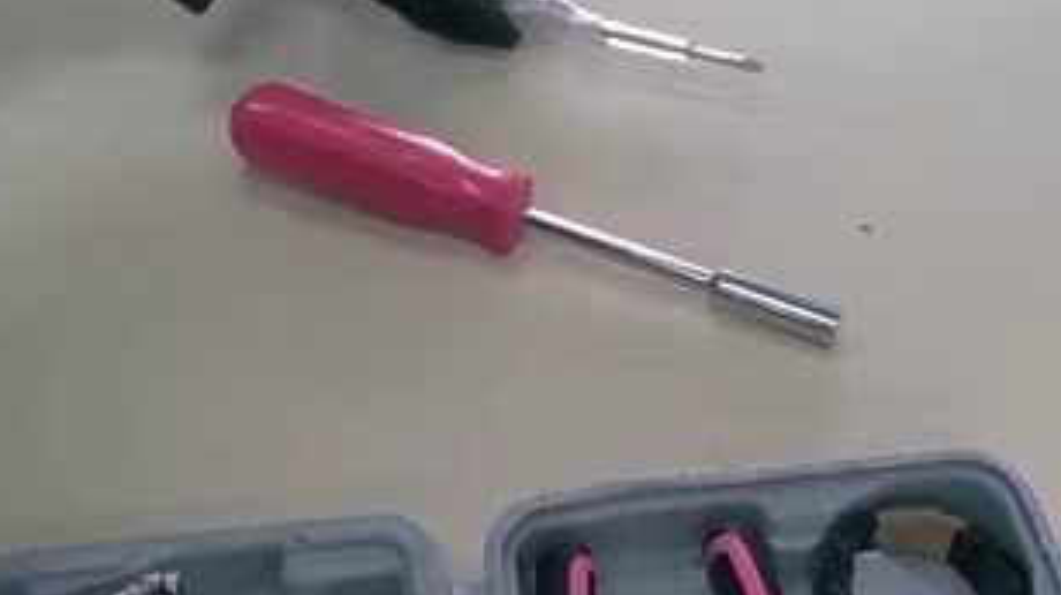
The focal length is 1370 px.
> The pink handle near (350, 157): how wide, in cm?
2.4 cm
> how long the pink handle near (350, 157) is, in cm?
8.6 cm
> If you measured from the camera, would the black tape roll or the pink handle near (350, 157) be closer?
the black tape roll
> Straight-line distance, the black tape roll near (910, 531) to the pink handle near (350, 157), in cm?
17.6 cm
